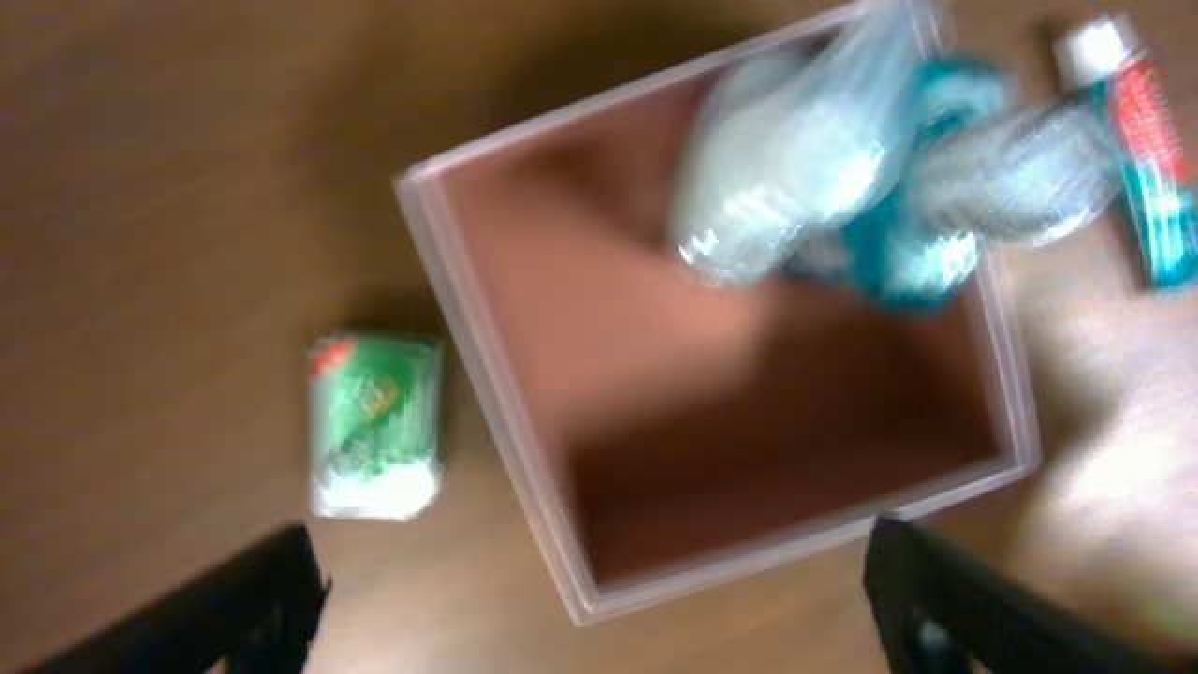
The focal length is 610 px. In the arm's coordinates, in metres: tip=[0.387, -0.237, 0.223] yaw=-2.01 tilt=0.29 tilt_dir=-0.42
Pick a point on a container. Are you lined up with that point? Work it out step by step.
Container: at (721, 420)
Spot straight below the gripper: (604, 330)
Error right in the picture ≈ 0.064 m
Error up in the picture ≈ -0.049 m
Picture right, in the arm's axes = (cos(yaw), sin(yaw)) = (cos(-2.01), sin(-2.01)) = (-0.425, -0.905)
Picture up, in the arm's axes = (-sin(yaw), cos(yaw)) = (0.905, -0.425)
Move = error right · picture right + error up · picture up = 0.064 · (-0.425, -0.905) + (-0.049) · (0.905, -0.425) = (-0.072, -0.037) m
Goal = tip + move = (0.387, -0.237) + (-0.072, -0.037) = (0.315, -0.274) m
Distance to move = √((-0.072)² + (-0.037)²) = 0.081 m
Lined up (within 0.02 m)? 0.081 ≥ 0.02, so no
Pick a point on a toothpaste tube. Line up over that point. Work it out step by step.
Toothpaste tube: at (1105, 64)
Spot straight below the gripper: (604, 330)
Error right in the picture ≈ 0.232 m
Error up in the picture ≈ 0.131 m
Picture right, in the arm's axes = (cos(yaw), sin(yaw)) = (cos(-2.01), sin(-2.01)) = (-0.425, -0.905)
Picture up, in the arm's axes = (-sin(yaw), cos(yaw)) = (0.905, -0.425)
Move = error right · picture right + error up · picture up = 0.232 · (-0.425, -0.905) + 0.131 · (0.905, -0.425) = (0.020, -0.266) m
Goal = tip + move = (0.387, -0.237) + (0.020, -0.266) = (0.407, -0.503) m
Distance to move = √(0.020² + (-0.266)²) = 0.267 m
Lined up before the move (within 0.02 m)? 0.267 ≥ 0.02, so no
